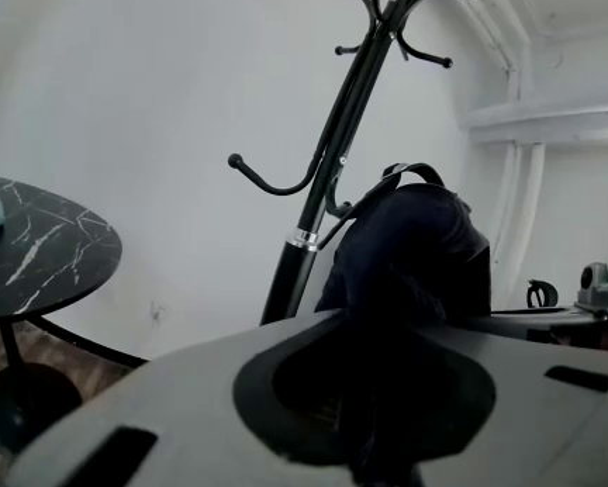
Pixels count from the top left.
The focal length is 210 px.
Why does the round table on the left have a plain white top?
The table's top is actually black with white marble-like veins.
How far is the coat rack at 351,114 away from point 225,124?
698 millimetres
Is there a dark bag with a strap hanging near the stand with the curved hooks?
Yes, there is.
How far does the coat rack at 351,114 lie from the point of view of this shot?
261 millimetres
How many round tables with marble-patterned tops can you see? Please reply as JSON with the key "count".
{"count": 1}
